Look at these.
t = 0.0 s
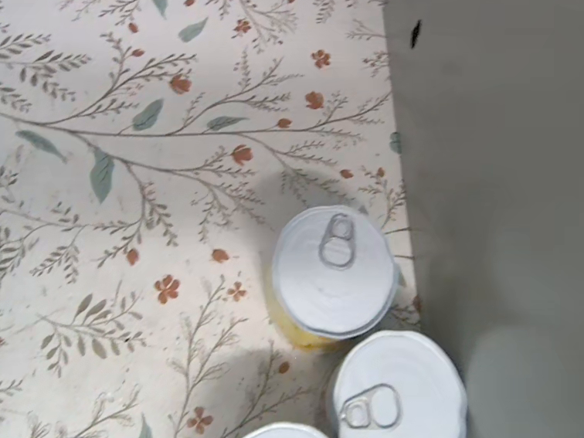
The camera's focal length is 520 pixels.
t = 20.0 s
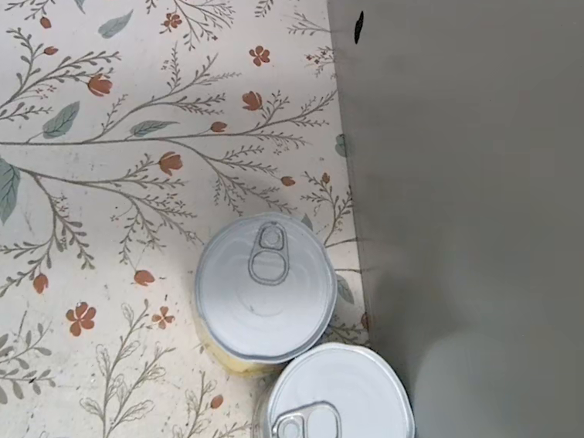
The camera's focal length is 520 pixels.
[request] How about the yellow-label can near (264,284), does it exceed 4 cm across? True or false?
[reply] true
